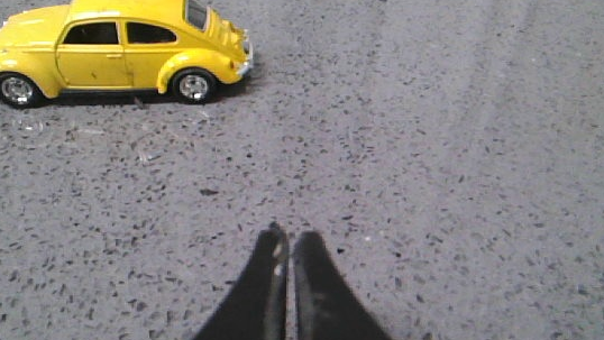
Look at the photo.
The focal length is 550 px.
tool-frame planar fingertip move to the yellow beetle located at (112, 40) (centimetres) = 6.8 left / 2.4 up
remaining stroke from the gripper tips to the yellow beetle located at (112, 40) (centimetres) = 11.4
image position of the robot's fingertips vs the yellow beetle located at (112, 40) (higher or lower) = lower
